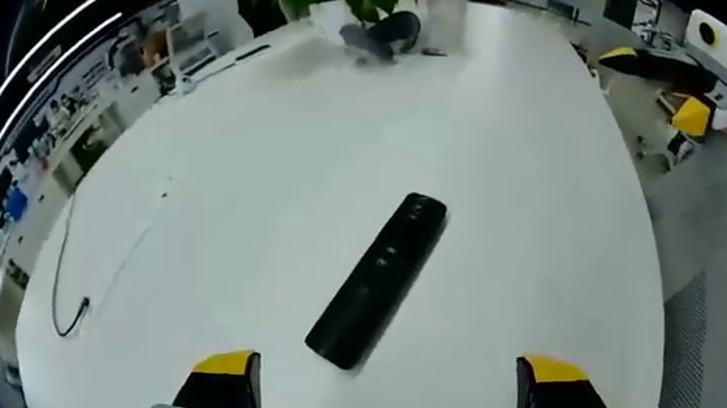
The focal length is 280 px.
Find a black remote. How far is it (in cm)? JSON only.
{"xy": [356, 315], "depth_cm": 17.6}
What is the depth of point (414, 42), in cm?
47.5
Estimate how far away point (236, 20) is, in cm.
159.1
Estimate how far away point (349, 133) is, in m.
0.318
